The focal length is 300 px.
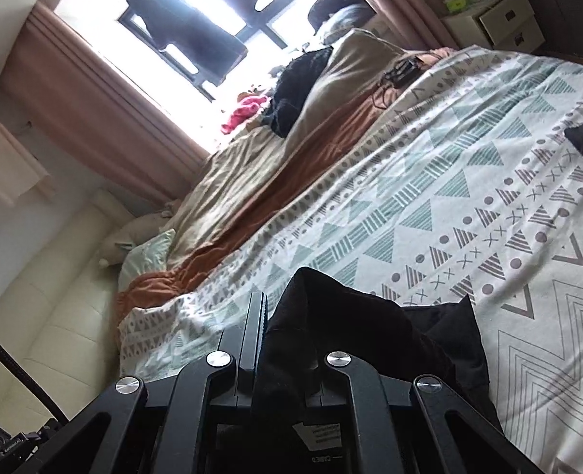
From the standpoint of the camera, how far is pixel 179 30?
5.418 ft

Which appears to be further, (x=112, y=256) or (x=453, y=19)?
(x=112, y=256)

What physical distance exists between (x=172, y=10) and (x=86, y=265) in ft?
5.991

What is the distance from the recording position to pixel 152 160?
1711mm

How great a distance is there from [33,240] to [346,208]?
5.664 feet

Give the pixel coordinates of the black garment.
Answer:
(359, 325)

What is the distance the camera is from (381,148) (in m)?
0.706

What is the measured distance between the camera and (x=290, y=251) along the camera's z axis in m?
0.722

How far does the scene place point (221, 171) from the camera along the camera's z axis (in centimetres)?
151.1

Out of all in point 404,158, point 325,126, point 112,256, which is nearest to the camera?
point 404,158

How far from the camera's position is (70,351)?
98.6 cm

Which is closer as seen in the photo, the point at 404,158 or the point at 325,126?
the point at 404,158

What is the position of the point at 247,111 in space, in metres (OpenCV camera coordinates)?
(-0.271, -0.787, 1.764)

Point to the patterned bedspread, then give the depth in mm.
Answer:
[450, 190], 457 mm

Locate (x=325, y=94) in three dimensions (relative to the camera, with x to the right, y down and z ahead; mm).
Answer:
(132, -525, 1028)

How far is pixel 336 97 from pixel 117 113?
1.345 m

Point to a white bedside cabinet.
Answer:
[499, 16]

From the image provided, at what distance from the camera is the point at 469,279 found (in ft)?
1.082

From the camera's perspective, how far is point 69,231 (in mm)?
1426

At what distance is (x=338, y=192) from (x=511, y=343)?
21.99 inches
